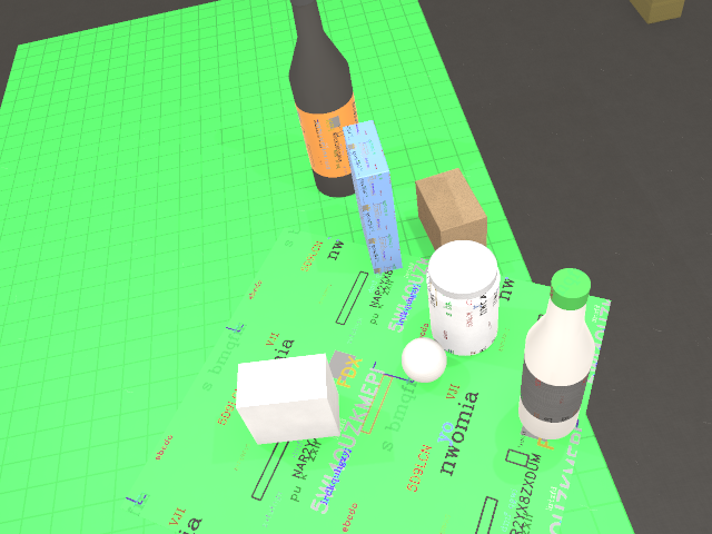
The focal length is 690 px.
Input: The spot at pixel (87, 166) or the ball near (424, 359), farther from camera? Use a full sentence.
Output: Comparing how far the spot at pixel (87, 166) and the ball near (424, 359) are from the camera, the farther is the spot at pixel (87, 166).
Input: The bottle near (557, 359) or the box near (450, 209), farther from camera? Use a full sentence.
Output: Comparing how far the bottle near (557, 359) and the box near (450, 209) are from the camera, the farther is the box.
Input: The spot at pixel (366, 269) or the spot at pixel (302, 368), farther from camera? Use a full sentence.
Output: Comparing how far the spot at pixel (366, 269) and the spot at pixel (302, 368) are from the camera, the farther is the spot at pixel (366, 269).
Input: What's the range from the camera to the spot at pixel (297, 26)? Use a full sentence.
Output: The distance from the camera to the spot at pixel (297, 26) is 0.788 m.
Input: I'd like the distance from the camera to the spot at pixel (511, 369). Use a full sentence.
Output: Seen from the camera, the spot at pixel (511, 369) lies at a depth of 0.768 m.
